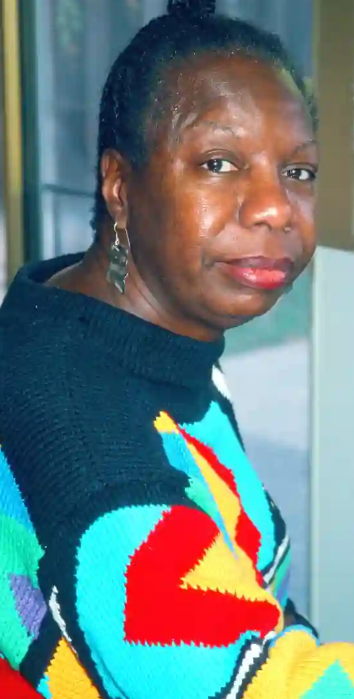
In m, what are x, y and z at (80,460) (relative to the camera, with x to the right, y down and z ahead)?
(-0.07, 0.08, 0.65)

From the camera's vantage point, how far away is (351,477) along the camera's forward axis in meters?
1.59

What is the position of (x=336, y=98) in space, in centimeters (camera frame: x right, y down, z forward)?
(28, -44, 151)

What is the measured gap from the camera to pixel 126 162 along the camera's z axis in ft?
2.70

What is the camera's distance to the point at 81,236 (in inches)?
86.2

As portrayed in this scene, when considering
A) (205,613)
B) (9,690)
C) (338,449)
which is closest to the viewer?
(205,613)

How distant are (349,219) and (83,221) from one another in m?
0.76

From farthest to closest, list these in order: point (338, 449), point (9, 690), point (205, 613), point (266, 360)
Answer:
1. point (266, 360)
2. point (338, 449)
3. point (9, 690)
4. point (205, 613)

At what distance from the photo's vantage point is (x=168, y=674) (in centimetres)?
60

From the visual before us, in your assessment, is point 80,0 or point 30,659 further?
point 80,0

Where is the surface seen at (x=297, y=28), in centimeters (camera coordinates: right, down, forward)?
(23, -60, 161)

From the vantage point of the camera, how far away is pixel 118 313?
2.69 ft

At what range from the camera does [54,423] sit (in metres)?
0.68

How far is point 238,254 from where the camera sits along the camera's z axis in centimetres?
79

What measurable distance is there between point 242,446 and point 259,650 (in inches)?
15.9

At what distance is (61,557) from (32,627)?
0.11 m

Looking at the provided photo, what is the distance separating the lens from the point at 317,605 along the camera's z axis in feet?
5.40

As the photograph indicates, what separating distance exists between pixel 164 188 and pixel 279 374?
117 centimetres

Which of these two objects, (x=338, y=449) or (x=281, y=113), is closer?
(x=281, y=113)

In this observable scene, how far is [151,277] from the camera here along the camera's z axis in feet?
2.75

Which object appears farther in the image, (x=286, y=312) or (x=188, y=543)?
(x=286, y=312)

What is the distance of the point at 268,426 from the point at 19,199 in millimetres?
829

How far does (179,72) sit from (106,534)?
1.40ft
